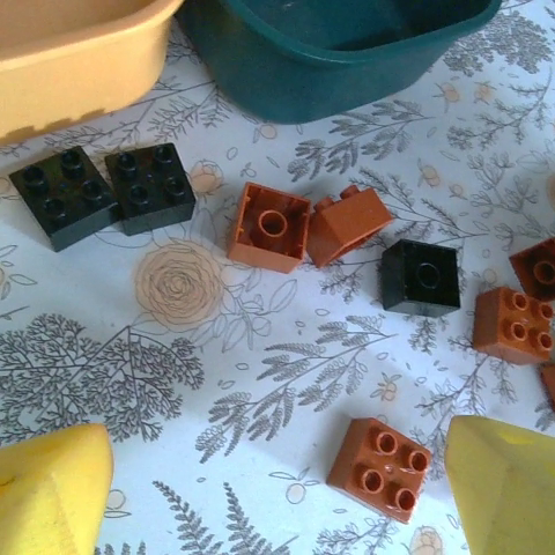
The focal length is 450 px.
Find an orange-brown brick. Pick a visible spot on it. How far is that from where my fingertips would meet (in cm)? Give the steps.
Where the fingertips would meet: at (278, 443), depth ≈ 9.4 cm
Orange-brown brick: at (382, 468), depth ≈ 18.4 cm
Ahead = object depth - fingertip depth = 18.4 - 9.4 = 9.0 cm
Right of the fingertips ≈ 4.4 cm
Down from the fingertips ≈ 4.4 cm
Straight-line distance = √(ahead² + right² + down²) = √(9.0² + 4.4² + 4.4²) = 10.9 cm
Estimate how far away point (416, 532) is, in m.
0.199
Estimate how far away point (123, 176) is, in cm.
19.1
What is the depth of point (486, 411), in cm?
22.8
